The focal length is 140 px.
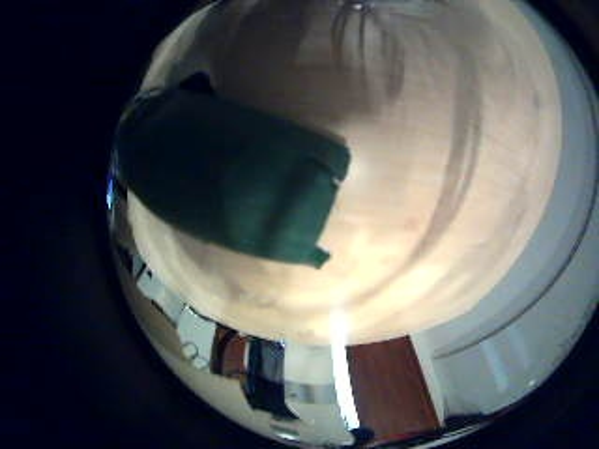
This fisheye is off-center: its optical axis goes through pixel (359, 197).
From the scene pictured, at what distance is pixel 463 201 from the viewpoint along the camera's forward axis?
5.0cm

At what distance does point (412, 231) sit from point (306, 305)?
0.077 m

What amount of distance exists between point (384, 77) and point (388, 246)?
0.185 feet

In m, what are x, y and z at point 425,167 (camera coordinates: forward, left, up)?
(0.041, -0.021, 0.010)

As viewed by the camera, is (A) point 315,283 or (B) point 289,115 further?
(A) point 315,283

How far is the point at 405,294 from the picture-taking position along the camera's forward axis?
0.076 metres

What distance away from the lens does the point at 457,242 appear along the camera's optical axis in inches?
2.40

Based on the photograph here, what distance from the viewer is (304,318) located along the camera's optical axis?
3.10 inches

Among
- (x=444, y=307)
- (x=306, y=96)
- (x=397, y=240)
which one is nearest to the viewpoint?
(x=306, y=96)

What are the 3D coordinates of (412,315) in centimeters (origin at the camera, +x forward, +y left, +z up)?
(10.2, -4.9, -11.0)

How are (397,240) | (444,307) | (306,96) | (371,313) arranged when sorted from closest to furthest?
(306,96), (397,240), (371,313), (444,307)

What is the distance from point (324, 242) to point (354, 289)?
0.120 ft

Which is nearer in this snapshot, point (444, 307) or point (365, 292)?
point (365, 292)

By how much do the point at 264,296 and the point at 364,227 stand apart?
7.7 centimetres

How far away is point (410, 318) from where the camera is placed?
0.107 metres

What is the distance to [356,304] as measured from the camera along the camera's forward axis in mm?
73

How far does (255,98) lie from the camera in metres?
0.025

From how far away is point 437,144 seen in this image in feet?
0.127

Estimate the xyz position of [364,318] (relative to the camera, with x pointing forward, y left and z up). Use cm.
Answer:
(8.7, -0.3, -9.4)

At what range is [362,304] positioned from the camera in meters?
0.074

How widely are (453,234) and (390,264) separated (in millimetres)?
33

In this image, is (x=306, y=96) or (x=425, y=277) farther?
(x=425, y=277)

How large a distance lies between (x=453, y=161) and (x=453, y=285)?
10.4 centimetres
